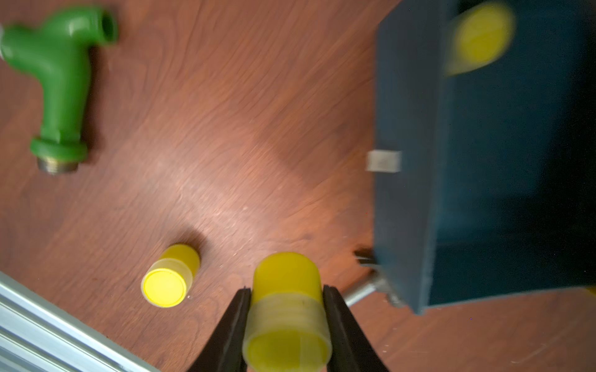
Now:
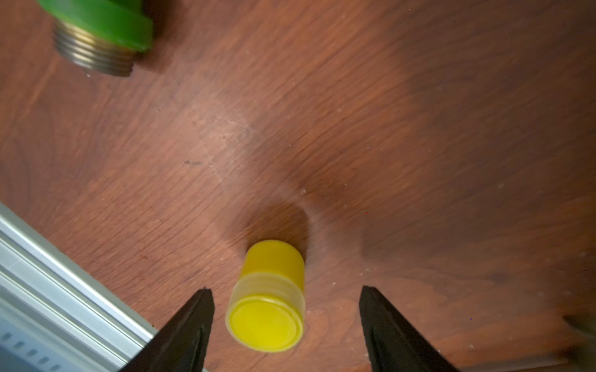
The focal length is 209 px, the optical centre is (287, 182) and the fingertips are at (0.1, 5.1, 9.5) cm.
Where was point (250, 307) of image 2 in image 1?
[155, 275]
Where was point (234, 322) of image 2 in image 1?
[146, 287]
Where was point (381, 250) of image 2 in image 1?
[239, 237]
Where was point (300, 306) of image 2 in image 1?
[188, 276]
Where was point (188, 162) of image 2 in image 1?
[116, 208]
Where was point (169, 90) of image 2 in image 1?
[100, 172]
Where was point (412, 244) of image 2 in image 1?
[254, 228]
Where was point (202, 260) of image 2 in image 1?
[135, 270]
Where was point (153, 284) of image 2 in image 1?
[103, 299]
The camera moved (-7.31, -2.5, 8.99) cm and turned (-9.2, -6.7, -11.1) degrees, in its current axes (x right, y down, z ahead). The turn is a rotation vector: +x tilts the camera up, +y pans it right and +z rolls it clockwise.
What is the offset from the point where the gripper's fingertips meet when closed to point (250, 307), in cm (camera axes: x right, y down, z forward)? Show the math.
Same point in image 1: (155, 275)
Lens distortion: small
Corrected for the turn = (155, 275) rotated by (9.2, 6.7, 11.1) degrees = (181, 211)
Disparity in y = 211 − 307 = -96 px
Pixels from centre = 211 − 182 = 29 px
Depth = (focal length × move down − pixels from centre × move ahead) / disparity = (209 × (-2.5) − 29 × 8.99) / (-96) = (-522.5 − 260.71) / (-96) = -783.21 / (-96) = 8.2 cm
Right of the camera ≈ -1.4 cm
Down from the camera ≈ 4.5 cm
From the fingertips = (right, down, depth) − fingertips = (-1.4, 4.5, 8.2) − (0.1, 5.1, 9.5) = (-1.5, -0.6, -1.3) cm
Between the fingers? maybe
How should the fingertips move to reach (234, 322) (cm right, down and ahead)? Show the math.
Same point in image 1: (146, 287)
Lens distortion: small
Corrected for the turn = (146, 287) rotated by (9.2, 6.7, 11.1) degrees = (173, 220)
Disparity in y = 220 − 322 = -102 px
Pixels from centre = 220 − 182 = 38 px
Depth = (focal length × move down − pixels from centre × move ahead) / disparity = (209 × (-2.5) − 38 × 8.99) / (-102) = (-522.5 − 341.62) / (-102) = -864.12 / (-102) = 8.5 cm
Right of the camera ≈ -2.1 cm
Down from the camera ≈ 5.3 cm
From the fingertips = (right, down, depth) − fingertips = (-2.1, 5.3, 8.5) − (0.1, 5.1, 9.5) = (-2.2, 0.2, -1.0) cm
Between the fingers? maybe
